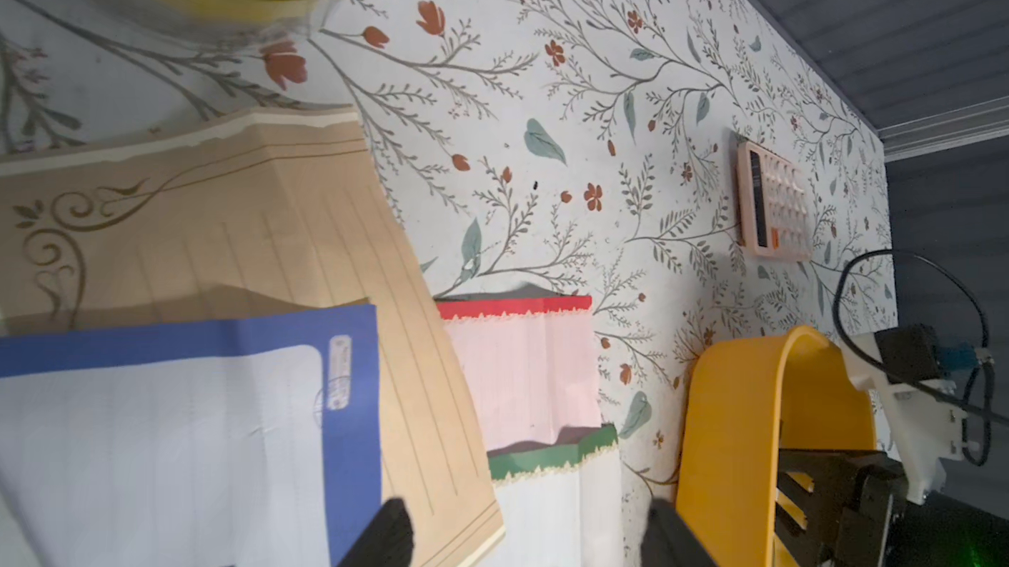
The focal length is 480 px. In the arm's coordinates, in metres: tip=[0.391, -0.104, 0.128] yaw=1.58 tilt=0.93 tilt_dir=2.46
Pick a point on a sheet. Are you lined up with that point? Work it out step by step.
Sheet: pixel (179, 445)
Going straight down, the gripper lands at: (346, 451)
Error right in the picture ≈ -0.048 m
Error up in the picture ≈ 0.007 m
Picture right, in the arm's axes = (cos(yaw), sin(yaw)) = (cos(1.58), sin(1.58)) = (-0.009, 1.000)
Picture up, in the arm's axes = (-sin(yaw), cos(yaw)) = (-1.000, -0.009)
Move = error right × picture right + error up × picture up = -0.048 × (-0.009, 1.000) + 0.007 × (-1.000, -0.009) = (-0.007, -0.048) m
Target = tip + move = (0.391, -0.104) + (-0.007, -0.048) = (0.384, -0.152) m
Distance to move = √((-0.007)² + (-0.048)²) = 0.049 m
Lined up (within 0.02 m)? 0.049 ≥ 0.02, so no
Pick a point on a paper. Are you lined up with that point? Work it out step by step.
Paper: pixel (236, 219)
Going straight down, the gripper lands at: (346, 451)
Error right in the picture ≈ -0.040 m
Error up in the picture ≈ 0.071 m
Picture right, in the arm's axes = (cos(yaw), sin(yaw)) = (cos(1.58), sin(1.58)) = (-0.009, 1.000)
Picture up, in the arm's axes = (-sin(yaw), cos(yaw)) = (-1.000, -0.009)
Move = error right × picture right + error up × picture up = -0.040 × (-0.009, 1.000) + 0.071 × (-1.000, -0.009) = (-0.071, -0.041) m
Target = tip + move = (0.391, -0.104) + (-0.071, -0.041) = (0.320, -0.145) m
Distance to move = √((-0.071)² + (-0.041)²) = 0.082 m
Lined up (within 0.02 m)? 0.082 ≥ 0.02, so no
